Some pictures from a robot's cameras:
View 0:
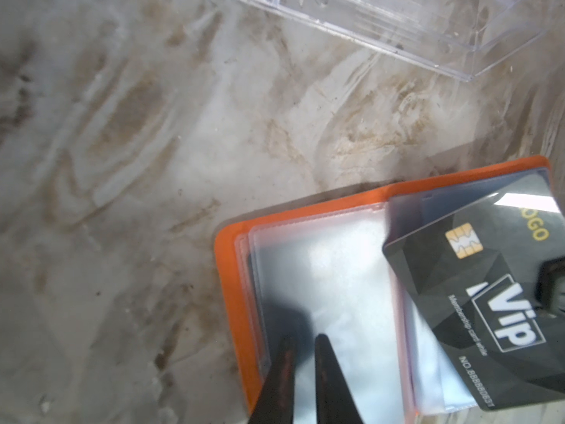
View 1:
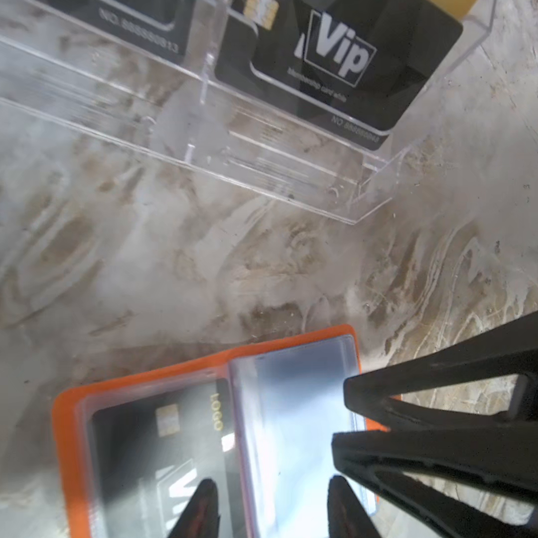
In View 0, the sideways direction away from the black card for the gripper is left.
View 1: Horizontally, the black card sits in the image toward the left.
